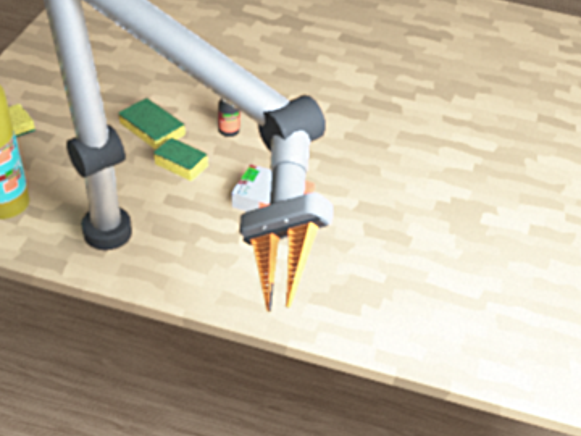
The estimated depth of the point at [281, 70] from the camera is 1.84 meters.
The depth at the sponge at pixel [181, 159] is 1.57 meters.
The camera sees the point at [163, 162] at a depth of 1.58 meters.
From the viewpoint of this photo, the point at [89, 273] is 1.40 meters away.
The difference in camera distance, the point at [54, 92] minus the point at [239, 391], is -0.41 meters.
